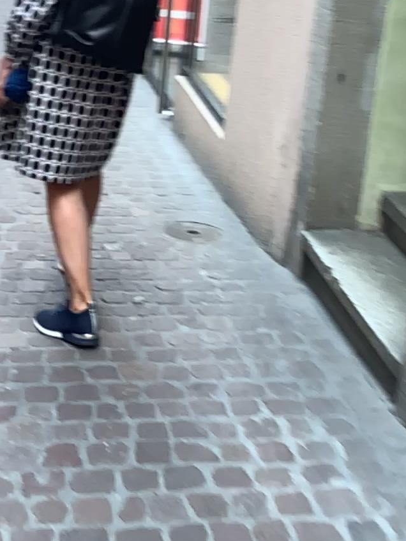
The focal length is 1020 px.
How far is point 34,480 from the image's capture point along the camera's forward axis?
2.42 meters

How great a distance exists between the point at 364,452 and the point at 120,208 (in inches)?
81.2

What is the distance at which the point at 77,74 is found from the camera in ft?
9.40

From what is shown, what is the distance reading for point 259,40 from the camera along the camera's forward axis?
4.14m

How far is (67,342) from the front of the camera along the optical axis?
3.10 meters

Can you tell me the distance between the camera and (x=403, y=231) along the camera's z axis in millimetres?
3446

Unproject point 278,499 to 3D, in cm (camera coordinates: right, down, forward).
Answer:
(17, 52, 244)

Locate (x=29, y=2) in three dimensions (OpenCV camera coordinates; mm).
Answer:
(-487, -751, 2795)

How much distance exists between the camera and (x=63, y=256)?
121 inches

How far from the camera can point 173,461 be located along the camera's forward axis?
101 inches

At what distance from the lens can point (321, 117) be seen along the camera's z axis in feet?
11.5

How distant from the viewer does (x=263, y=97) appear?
408 cm

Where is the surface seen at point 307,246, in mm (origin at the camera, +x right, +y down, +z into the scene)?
(363, -85, 3586)
